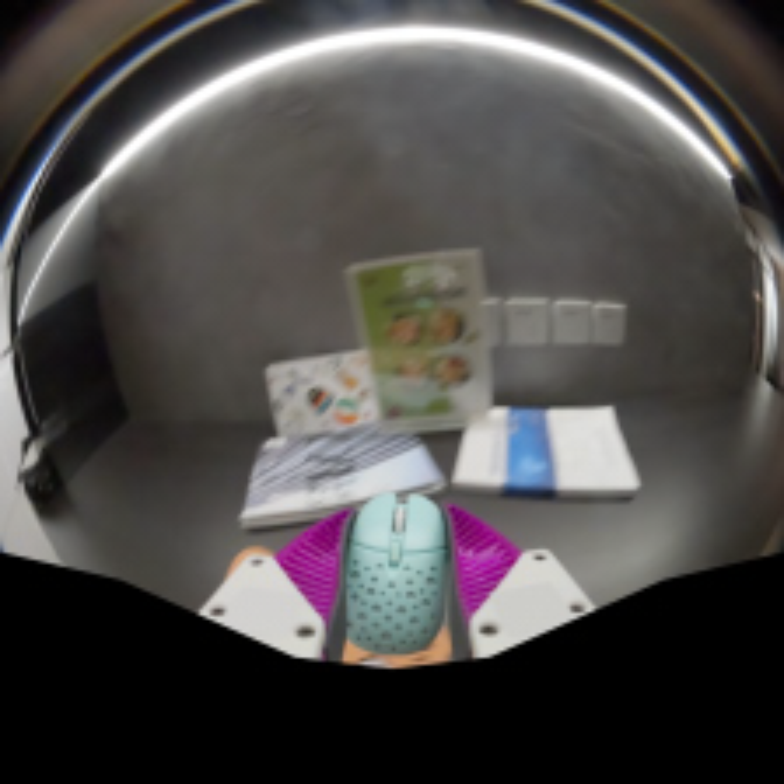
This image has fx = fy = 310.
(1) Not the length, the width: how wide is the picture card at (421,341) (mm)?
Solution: 196 mm
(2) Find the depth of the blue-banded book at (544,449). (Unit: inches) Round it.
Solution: 18 in
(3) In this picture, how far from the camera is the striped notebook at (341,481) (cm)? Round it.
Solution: 46 cm
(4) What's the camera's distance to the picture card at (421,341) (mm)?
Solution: 508 mm
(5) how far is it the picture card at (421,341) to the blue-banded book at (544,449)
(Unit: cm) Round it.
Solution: 27 cm
